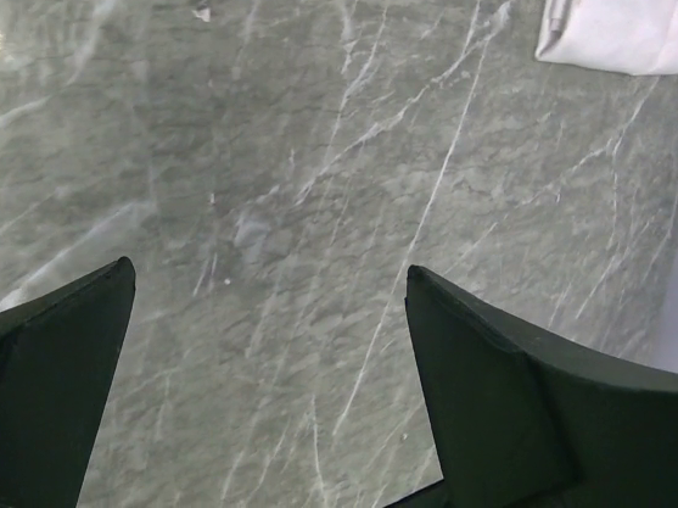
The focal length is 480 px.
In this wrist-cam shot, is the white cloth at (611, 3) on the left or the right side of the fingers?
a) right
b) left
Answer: a
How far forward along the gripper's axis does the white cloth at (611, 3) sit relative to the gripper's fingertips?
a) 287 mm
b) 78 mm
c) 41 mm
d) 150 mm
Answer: a
